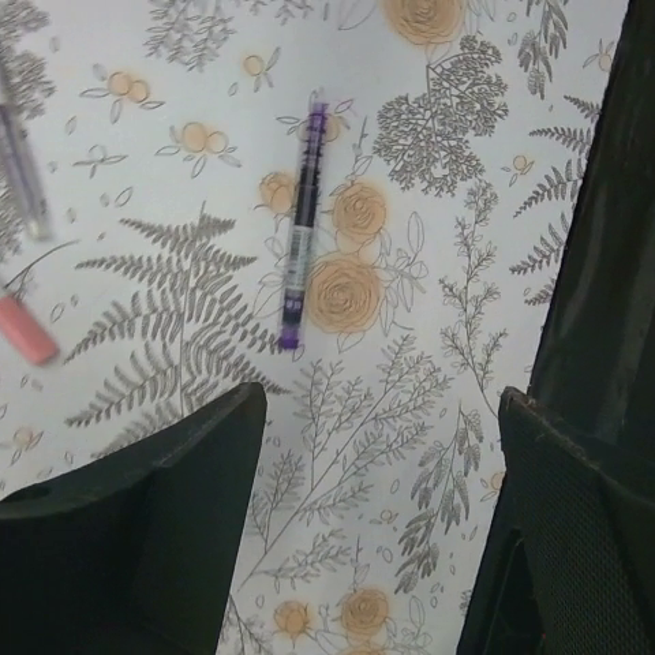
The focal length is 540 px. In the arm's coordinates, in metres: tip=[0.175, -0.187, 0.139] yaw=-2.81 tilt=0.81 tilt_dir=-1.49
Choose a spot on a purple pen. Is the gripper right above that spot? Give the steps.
Purple pen: pixel (309, 178)
Spot straight below the gripper: (320, 344)
Offset right in the image: about -0.007 m
Offset up in the image: about 0.078 m
Image right, in the arm's axes = (cos(yaw), sin(yaw)) = (cos(-2.81), sin(-2.81)) = (-0.946, -0.326)
Image up, in the arm's axes = (-sin(yaw), cos(yaw)) = (0.326, -0.946)
Move = offset right * image right + offset up * image up = -0.007 * (-0.946, -0.326) + 0.078 * (0.326, -0.946) = (0.032, -0.072) m
New position = tip + move = (0.175, -0.187) + (0.032, -0.072) = (0.207, -0.259) m
Length of the move = sqrt(0.032^2 + (-0.072)^2) = 0.079 m
Lined up (within 0.02 m)? 0.079 >= 0.02, so no
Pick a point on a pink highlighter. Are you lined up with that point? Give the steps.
Pink highlighter: pixel (3, 310)
Spot straight below the gripper: (320, 344)
Offset right in the image: about -0.137 m
Offset up in the image: about 0.019 m
Image right, in the arm's axes = (cos(yaw), sin(yaw)) = (cos(-2.81), sin(-2.81)) = (-0.946, -0.326)
Image up, in the arm's axes = (-sin(yaw), cos(yaw)) = (0.326, -0.946)
Move = offset right * image right + offset up * image up = -0.137 * (-0.946, -0.326) + 0.019 * (0.326, -0.946) = (0.136, 0.027) m
New position = tip + move = (0.175, -0.187) + (0.136, 0.027) = (0.311, -0.160) m
Length of the move = sqrt(0.136^2 + 0.027^2) = 0.139 m
Lined up (within 0.02 m)? 0.139 >= 0.02, so no
